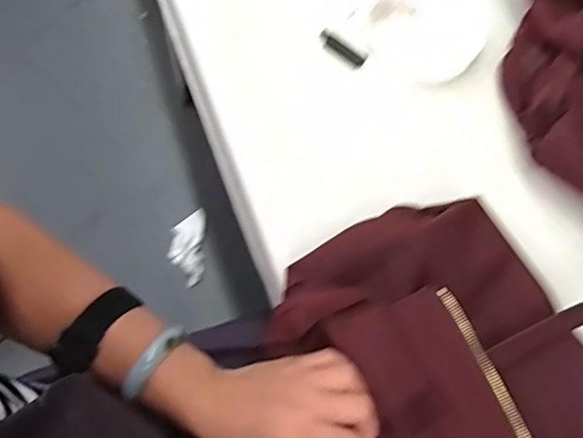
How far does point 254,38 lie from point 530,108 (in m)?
0.267

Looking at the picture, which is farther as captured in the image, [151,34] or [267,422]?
[151,34]

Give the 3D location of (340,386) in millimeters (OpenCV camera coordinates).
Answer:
(33, 113, 376)

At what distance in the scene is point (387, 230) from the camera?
1.402 feet

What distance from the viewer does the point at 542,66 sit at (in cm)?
49.5

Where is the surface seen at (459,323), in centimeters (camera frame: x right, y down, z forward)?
(11.3, 7.0, 37.5)

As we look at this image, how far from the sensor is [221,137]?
574 millimetres

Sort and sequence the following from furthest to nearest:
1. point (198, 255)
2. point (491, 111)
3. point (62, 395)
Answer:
1. point (198, 255)
2. point (491, 111)
3. point (62, 395)

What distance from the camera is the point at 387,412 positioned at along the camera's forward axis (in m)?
0.379

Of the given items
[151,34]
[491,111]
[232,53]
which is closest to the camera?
[491,111]

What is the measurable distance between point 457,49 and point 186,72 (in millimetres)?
281

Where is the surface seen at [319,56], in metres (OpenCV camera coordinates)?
(0.027, -0.155, 0.533)

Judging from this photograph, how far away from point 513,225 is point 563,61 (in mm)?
150

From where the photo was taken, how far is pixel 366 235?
0.429 m

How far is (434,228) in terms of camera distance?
1.386 ft

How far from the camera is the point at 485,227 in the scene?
43.4cm

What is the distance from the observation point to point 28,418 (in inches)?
8.67

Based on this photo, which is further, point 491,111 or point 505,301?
point 491,111

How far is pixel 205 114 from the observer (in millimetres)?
588

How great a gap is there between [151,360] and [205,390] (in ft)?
0.141

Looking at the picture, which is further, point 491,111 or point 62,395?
point 491,111

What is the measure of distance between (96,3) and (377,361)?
1387 millimetres

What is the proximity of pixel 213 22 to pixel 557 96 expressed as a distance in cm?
33.7
